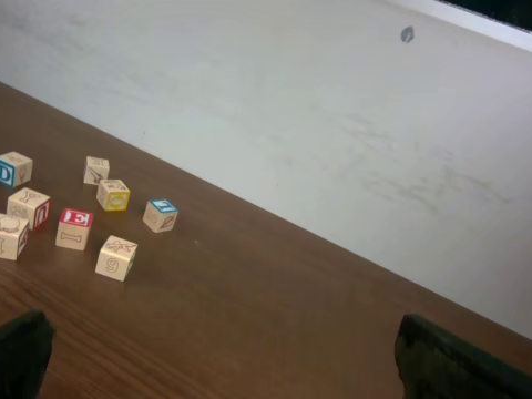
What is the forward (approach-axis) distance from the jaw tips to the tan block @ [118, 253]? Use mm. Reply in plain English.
The tan block @ [118, 253] lies ahead of the gripper tips, along the gripper axis, by 227 mm.

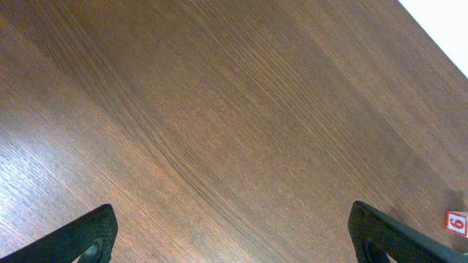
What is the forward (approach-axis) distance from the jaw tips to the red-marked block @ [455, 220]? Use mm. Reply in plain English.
The red-marked block @ [455, 220] lies ahead of the gripper tips, along the gripper axis, by 186 mm.

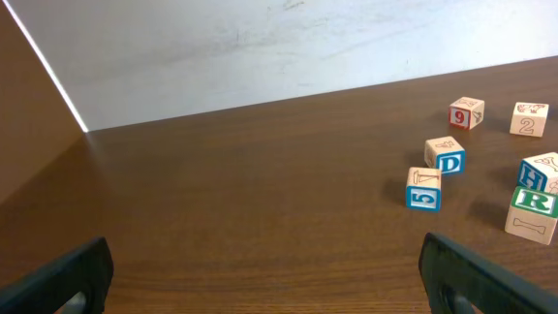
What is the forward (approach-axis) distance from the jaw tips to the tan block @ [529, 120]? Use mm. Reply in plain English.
The tan block @ [529, 120] lies ahead of the gripper tips, along the gripper axis, by 265 mm.

